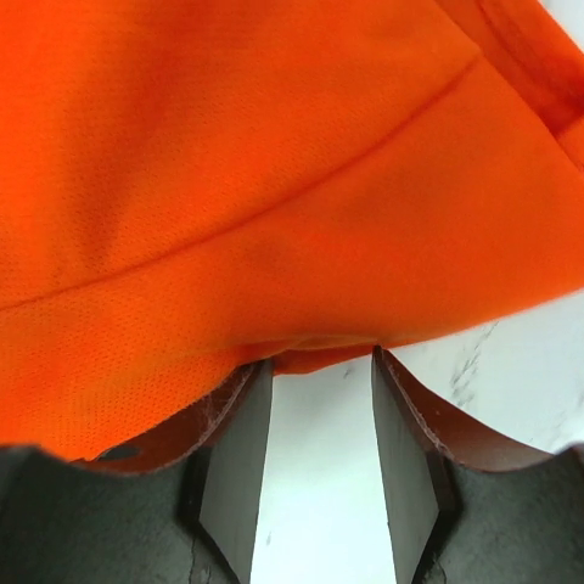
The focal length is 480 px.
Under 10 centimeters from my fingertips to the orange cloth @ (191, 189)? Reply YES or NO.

YES

